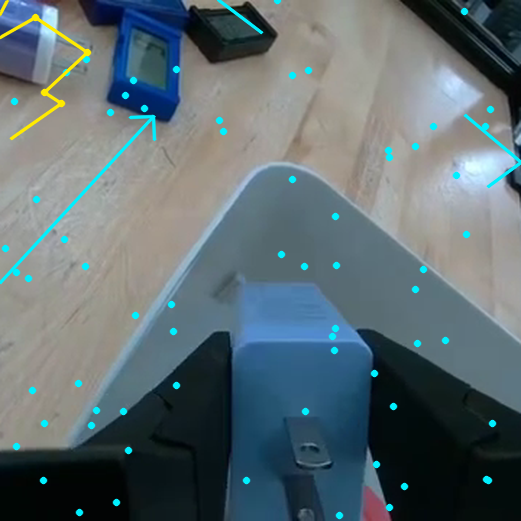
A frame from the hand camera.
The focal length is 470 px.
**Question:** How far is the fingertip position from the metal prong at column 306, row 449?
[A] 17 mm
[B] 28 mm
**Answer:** B

